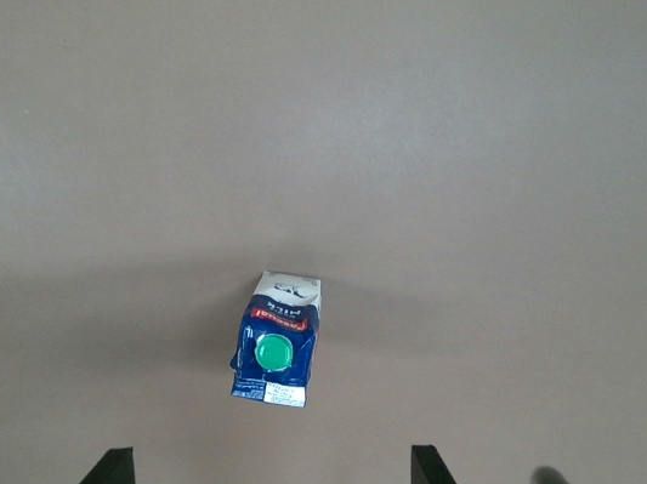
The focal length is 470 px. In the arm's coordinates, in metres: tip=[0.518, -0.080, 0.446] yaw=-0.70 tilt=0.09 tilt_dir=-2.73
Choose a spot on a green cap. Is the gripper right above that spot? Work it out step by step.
Green cap: pixel (274, 348)
Where the gripper would land: (305, 261)
Error right in the image ≈ -0.023 m
Error up in the image ≈ -0.048 m
Image right, in the arm's axes = (cos(yaw), sin(yaw)) = (cos(-0.70), sin(-0.70)) = (0.765, -0.644)
Image up, in the arm's axes = (-sin(yaw), cos(yaw)) = (0.644, 0.765)
Move = error right · image right + error up · image up = -0.023 · (0.765, -0.644) + (-0.048) · (0.644, 0.765) = (-0.049, -0.022) m
Goal = tip + move = (0.518, -0.080) + (-0.049, -0.022) = (0.469, -0.102) m
Distance to move = √((-0.049)² + (-0.022)²) = 0.054 m
Lined up (within 0.02 m)? 0.054 ≥ 0.02, so no
